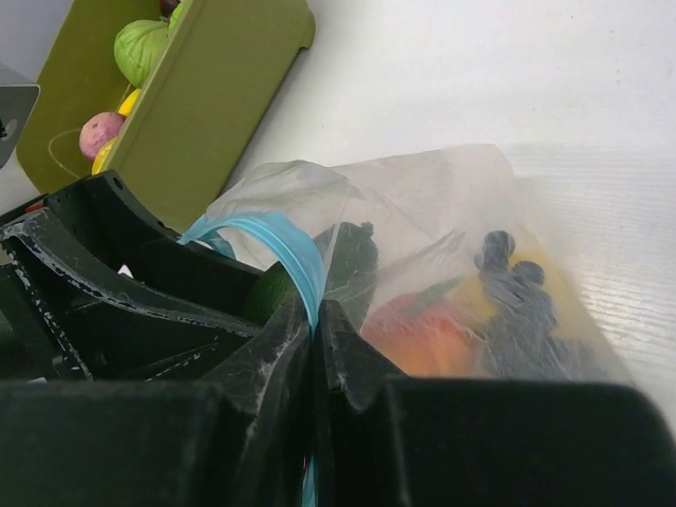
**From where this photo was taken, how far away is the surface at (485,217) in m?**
0.37 m

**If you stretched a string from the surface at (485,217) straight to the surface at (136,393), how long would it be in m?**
0.36 m

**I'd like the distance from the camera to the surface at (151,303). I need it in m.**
0.18 m

